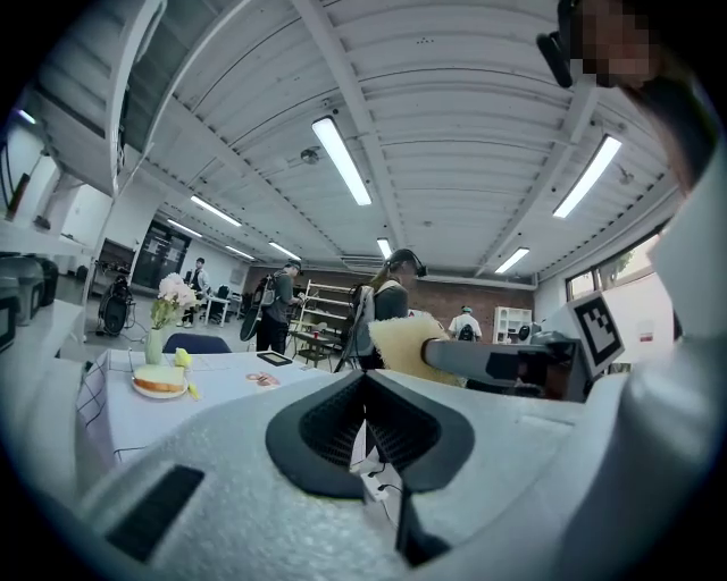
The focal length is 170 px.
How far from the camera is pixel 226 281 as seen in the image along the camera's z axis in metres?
4.322

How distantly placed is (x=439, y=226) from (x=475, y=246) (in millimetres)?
1082

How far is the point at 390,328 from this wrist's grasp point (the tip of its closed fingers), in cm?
5.3

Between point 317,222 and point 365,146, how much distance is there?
7.652ft

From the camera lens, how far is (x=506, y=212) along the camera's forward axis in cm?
209.3

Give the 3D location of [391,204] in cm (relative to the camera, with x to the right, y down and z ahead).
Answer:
(42.4, -124.8, 246.1)

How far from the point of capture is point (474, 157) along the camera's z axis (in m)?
1.454

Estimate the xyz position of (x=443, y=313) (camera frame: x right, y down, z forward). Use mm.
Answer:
(2190, 760, 4418)

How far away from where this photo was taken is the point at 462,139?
50.88 inches

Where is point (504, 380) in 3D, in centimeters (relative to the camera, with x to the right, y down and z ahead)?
(10.1, 6.8, 9.3)

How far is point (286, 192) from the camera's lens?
105.15 inches

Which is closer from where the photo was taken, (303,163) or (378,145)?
(378,145)

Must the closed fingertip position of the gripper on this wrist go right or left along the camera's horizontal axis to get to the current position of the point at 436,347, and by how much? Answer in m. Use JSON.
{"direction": "right", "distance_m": 0.052}

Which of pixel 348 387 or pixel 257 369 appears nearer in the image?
pixel 348 387

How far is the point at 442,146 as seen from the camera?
146.3 centimetres

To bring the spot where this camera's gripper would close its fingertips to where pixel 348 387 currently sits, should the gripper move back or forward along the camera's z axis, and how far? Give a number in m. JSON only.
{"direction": "back", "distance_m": 0.024}

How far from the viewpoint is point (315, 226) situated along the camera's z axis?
373.3 cm

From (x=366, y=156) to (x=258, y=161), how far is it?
1.612 metres

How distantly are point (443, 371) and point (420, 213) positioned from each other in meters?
3.035

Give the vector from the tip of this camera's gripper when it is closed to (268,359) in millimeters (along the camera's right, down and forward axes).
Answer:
(-482, 313, 646)

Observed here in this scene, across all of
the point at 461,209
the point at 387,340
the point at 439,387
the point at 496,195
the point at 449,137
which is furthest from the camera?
the point at 461,209

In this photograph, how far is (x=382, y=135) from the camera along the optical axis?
148.4cm

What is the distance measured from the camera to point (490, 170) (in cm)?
154.0

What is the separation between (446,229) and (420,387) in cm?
345.6

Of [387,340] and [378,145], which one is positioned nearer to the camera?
[387,340]

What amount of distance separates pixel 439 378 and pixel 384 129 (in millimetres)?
2143

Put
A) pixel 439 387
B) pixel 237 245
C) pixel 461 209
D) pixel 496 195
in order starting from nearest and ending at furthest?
pixel 439 387
pixel 496 195
pixel 461 209
pixel 237 245
